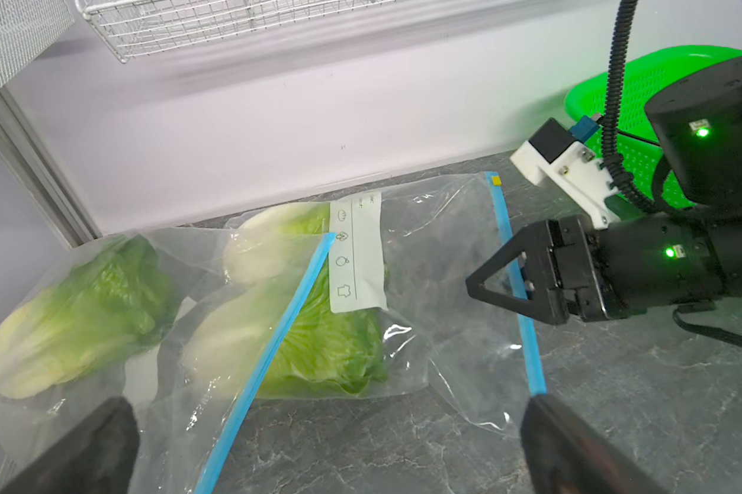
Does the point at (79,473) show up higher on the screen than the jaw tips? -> no
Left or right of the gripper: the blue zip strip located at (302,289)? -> left
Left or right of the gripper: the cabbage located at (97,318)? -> left
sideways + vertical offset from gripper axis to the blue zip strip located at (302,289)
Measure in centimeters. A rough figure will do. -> 2 centimeters left / 13 centimeters down
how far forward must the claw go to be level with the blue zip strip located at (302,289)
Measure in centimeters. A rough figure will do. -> approx. 20 centimeters
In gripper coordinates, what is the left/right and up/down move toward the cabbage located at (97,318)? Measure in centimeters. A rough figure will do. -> 21 centimeters left / 18 centimeters down
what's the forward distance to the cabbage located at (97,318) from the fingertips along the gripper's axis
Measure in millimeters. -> approx. 225 millimeters
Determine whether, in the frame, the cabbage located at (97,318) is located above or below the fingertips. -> above
